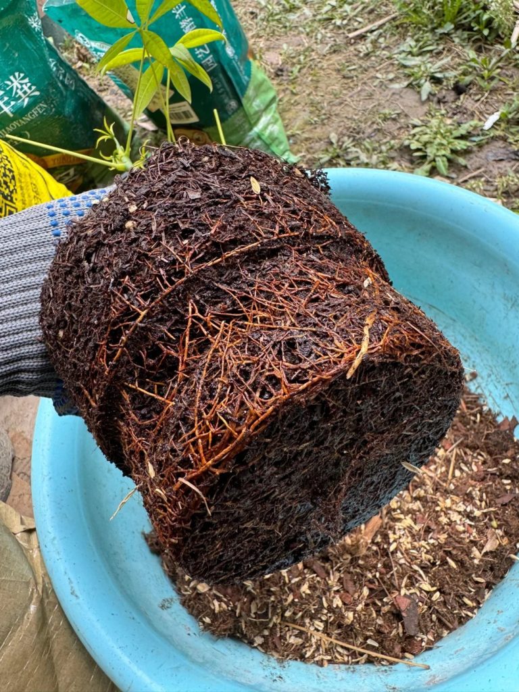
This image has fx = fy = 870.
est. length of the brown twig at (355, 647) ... 10.2cm
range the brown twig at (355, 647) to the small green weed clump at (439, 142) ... 50.2cm
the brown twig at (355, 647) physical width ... 0.3cm
